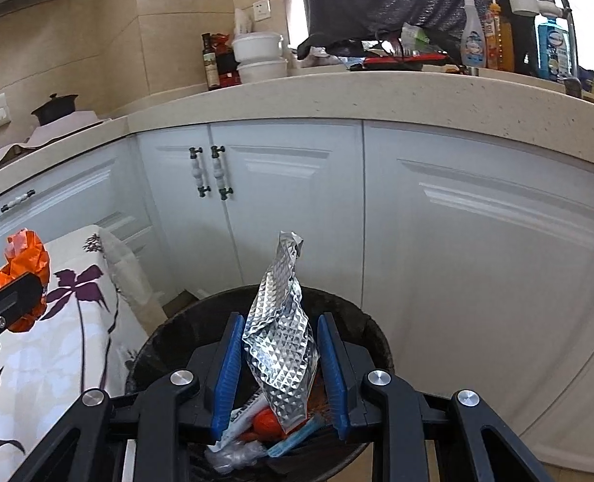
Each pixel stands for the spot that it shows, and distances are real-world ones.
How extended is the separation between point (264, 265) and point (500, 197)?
0.498 meters

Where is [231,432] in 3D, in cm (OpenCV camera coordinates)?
(-7.7, 23.2, 30.1)

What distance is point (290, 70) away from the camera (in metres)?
0.953

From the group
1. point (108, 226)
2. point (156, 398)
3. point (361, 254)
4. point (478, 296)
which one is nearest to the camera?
point (156, 398)

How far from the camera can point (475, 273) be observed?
0.357 m

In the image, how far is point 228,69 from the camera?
3.013 feet

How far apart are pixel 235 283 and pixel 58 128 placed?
753 millimetres

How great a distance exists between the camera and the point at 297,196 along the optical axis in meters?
0.508

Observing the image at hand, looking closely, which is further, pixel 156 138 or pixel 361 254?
pixel 156 138

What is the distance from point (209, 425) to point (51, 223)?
88.7 cm

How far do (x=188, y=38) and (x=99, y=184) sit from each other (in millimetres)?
625

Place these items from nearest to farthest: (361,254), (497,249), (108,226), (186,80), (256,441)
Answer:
(256,441) → (497,249) → (361,254) → (108,226) → (186,80)

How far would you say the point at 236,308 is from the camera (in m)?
0.379

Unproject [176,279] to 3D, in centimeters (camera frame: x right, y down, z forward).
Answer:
(-45.8, 14.7, 107.1)

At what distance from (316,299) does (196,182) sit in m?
0.471

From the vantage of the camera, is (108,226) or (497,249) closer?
(497,249)

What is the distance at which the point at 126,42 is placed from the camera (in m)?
0.785

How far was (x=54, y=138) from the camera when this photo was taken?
1.978ft

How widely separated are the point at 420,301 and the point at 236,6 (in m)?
1.266

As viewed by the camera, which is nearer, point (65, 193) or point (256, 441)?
point (256, 441)

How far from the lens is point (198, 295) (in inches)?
40.69

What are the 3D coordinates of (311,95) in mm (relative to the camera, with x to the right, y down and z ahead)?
(21, -192, 363)

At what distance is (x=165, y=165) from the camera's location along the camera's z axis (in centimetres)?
74.2
